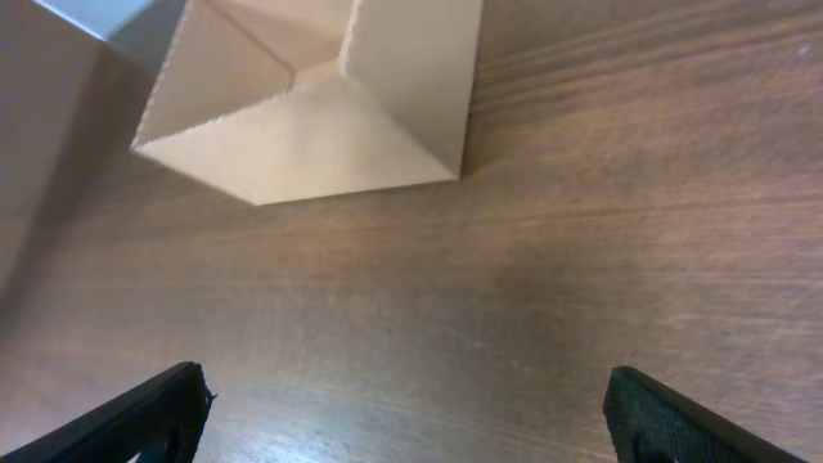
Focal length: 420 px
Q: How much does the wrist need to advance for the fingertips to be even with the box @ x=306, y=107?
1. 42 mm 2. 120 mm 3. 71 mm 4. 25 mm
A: 2
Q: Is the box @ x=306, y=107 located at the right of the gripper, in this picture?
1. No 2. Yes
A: 1
